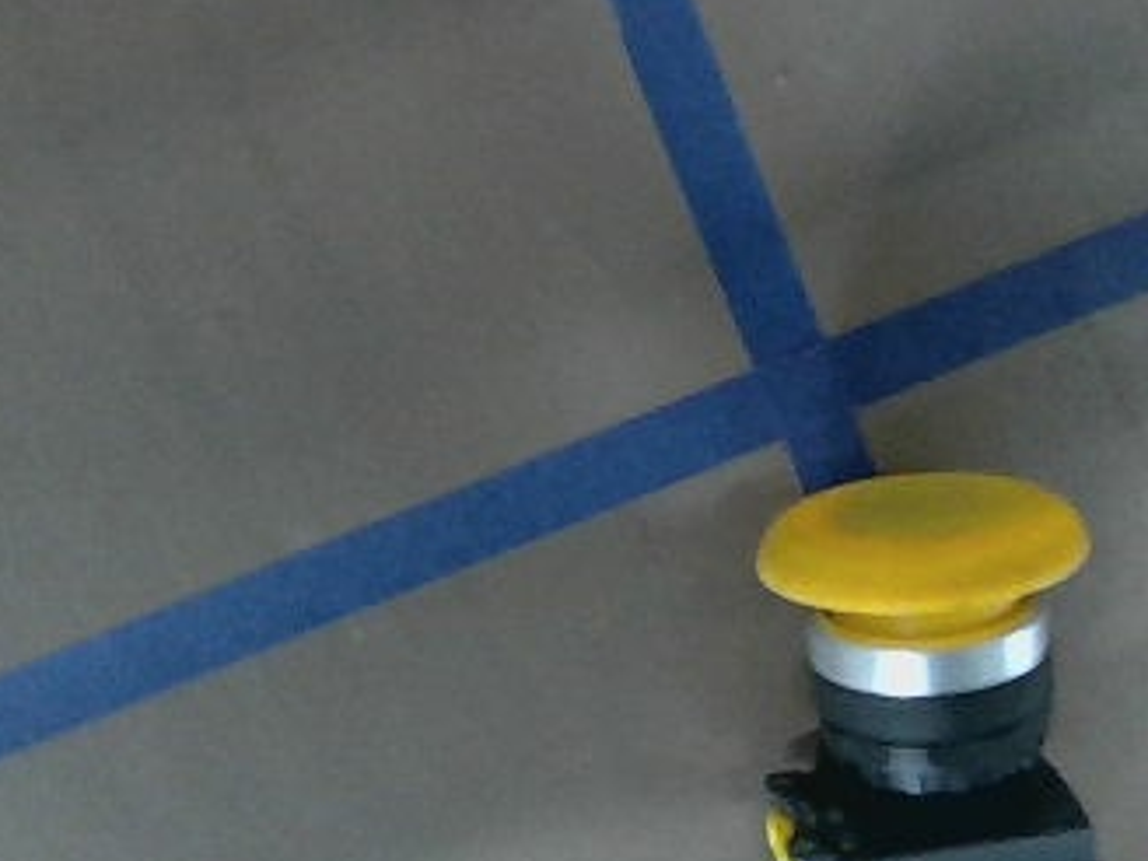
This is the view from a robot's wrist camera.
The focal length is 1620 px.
How long does the yellow-capped button at (908, 558) measure from end to end?
Answer: I make the yellow-capped button at (908, 558) about 3.7 centimeters.
Please report the distance between the lens and the yellow-capped button at (908, 558).
Answer: The depth is 18.3 centimeters.
